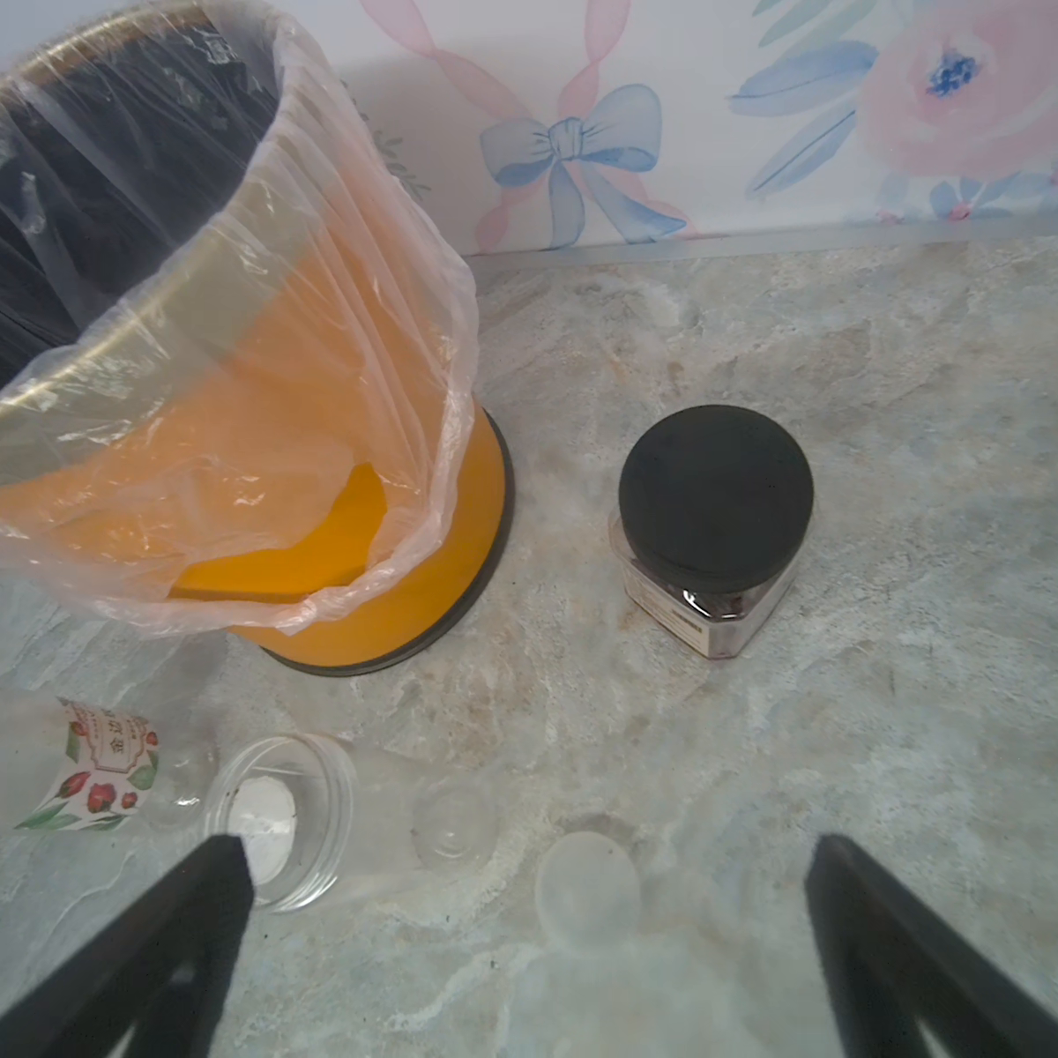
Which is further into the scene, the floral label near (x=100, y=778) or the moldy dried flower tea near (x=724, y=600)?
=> For the floral label near (x=100, y=778) versus the moldy dried flower tea near (x=724, y=600), the deeper object is the floral label.
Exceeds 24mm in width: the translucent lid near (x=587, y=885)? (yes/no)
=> yes
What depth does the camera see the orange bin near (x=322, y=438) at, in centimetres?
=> In camera coordinates, the orange bin near (x=322, y=438) has a depth of 24.2cm.
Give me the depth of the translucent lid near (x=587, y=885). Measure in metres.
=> The depth of the translucent lid near (x=587, y=885) is 0.332m.
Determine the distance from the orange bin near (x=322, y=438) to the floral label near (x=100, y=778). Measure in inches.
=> Straight-line distance, the orange bin near (x=322, y=438) to the floral label near (x=100, y=778): 9.7in.
